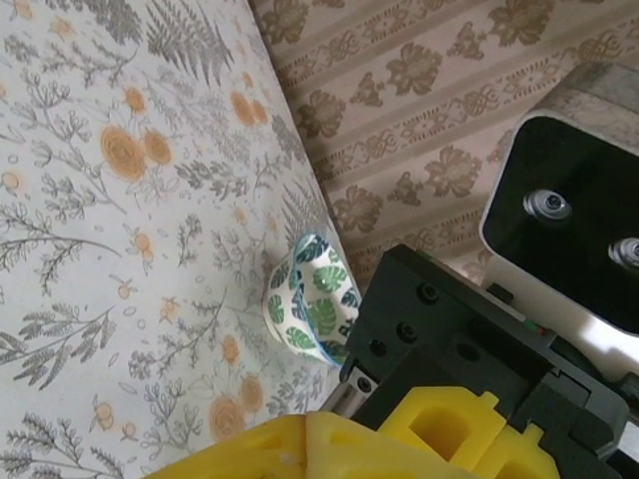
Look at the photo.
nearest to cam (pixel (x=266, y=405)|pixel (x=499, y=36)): Pixel (x=266, y=405)
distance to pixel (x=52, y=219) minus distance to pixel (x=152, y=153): -103 mm
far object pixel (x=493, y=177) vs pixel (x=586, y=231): Pixel (x=493, y=177)
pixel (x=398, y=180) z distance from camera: 697 mm
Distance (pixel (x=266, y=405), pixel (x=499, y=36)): 511 mm
